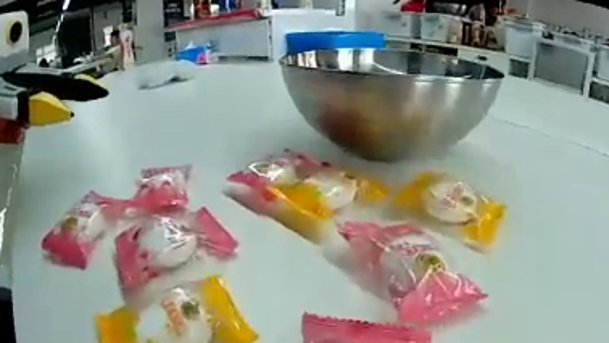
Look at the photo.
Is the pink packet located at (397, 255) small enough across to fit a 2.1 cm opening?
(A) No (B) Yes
A
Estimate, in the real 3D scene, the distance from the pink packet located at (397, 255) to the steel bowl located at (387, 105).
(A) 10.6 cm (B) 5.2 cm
A
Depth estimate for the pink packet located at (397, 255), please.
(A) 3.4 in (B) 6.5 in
B
